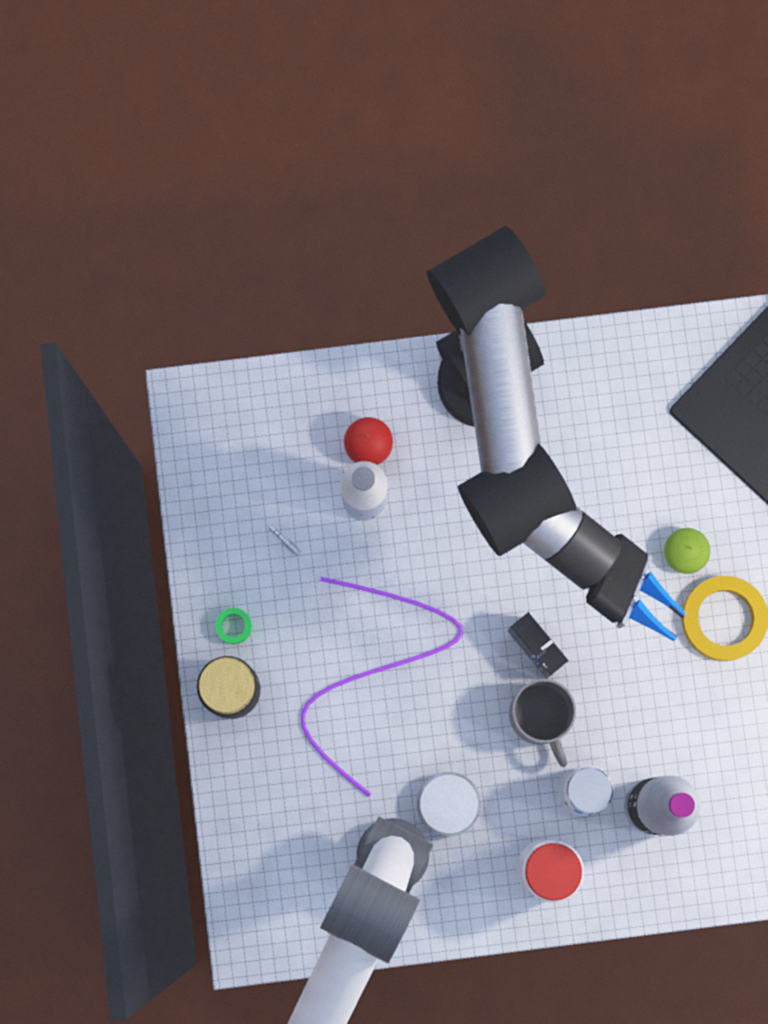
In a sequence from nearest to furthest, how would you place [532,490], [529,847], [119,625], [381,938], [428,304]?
1. [381,938]
2. [532,490]
3. [529,847]
4. [119,625]
5. [428,304]

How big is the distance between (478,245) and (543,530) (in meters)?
0.34

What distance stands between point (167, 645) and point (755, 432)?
1.23 m

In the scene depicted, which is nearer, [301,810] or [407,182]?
[301,810]

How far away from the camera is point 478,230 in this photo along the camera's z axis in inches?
150.74

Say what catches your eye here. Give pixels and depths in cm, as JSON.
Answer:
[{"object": "jar", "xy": [228, 687], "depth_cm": 280.3}]

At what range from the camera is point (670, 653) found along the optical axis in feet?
9.55

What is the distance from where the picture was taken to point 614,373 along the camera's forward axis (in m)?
2.96

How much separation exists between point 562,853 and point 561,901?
0.06 m

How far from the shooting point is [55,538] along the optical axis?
3.75 meters

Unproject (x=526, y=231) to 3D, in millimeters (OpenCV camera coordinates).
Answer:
(256, -503, 3828)

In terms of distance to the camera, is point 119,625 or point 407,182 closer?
point 119,625

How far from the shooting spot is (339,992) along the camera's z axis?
2.25 metres

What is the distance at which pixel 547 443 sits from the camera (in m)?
2.95

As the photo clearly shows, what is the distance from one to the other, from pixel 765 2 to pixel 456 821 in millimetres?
1802

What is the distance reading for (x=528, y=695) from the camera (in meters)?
2.90

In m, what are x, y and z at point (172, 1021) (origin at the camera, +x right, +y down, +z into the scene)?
(-0.360, 0.867, 3.634)

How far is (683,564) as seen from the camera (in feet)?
9.44
